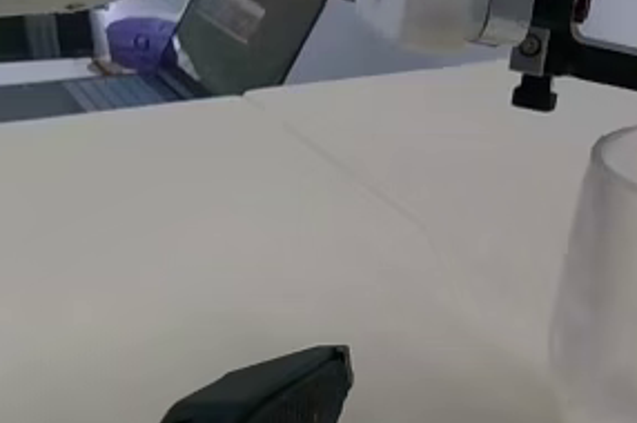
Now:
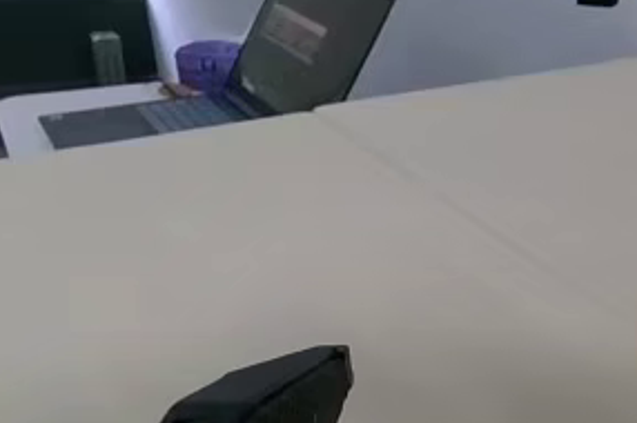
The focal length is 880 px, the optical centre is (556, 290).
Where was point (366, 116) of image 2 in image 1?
[300, 107]
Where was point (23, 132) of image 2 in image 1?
out of view
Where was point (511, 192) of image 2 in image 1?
[445, 192]
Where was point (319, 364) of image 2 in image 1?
on the gripper
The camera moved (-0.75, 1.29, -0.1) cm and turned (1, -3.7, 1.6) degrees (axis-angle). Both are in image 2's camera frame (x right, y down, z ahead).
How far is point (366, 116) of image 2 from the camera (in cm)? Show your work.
Match in image 1: (300, 107)
Lens distortion: small
Corrected for the turn = (300, 107) rotated by (-1, 3.7, -1.6) degrees = (357, 132)
Disparity in y = 132 − 116 = 16 px
Pixels from centre = 132 − 290 = -158 px
Depth = (focal length × move down − pixels from centre × move ahead) ÷ disparity = (880 × 1.29 − (-158) × (-0.1)) ÷ 16 = (1135.2 − 15.8) ÷ 16 = 1119.4 ÷ 16 = 70.0 cm
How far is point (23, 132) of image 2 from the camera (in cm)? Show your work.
Match in image 1: out of view, so can't triangulate
Depth by eye ≈ 91.1 cm
